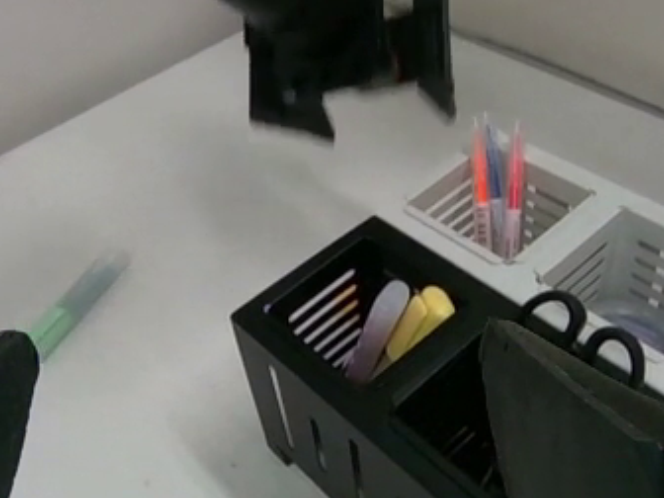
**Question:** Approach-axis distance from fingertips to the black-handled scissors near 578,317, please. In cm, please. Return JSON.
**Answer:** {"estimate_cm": 11.6}

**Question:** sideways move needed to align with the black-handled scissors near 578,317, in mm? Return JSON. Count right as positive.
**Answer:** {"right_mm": 137}

